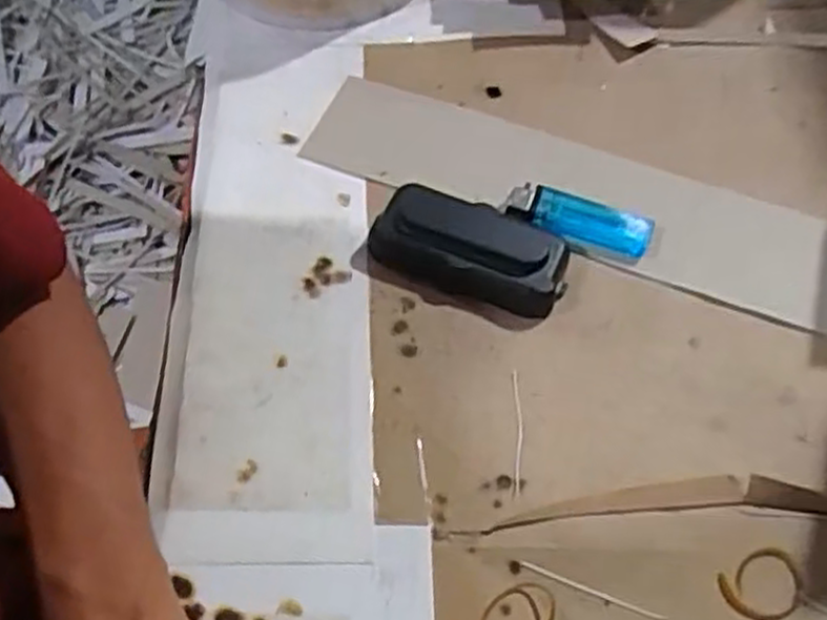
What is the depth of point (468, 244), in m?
0.441
